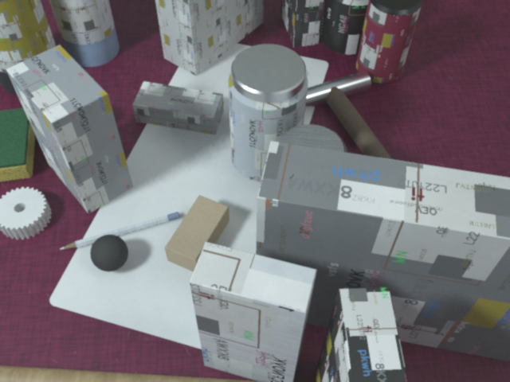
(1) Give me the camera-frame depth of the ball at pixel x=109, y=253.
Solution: 59.0 centimetres.
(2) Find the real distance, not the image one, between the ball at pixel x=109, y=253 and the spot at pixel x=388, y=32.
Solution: 44.0 centimetres.
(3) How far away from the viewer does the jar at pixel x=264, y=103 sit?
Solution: 58.5 centimetres.
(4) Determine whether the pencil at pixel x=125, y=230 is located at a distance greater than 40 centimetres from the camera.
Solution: Yes.
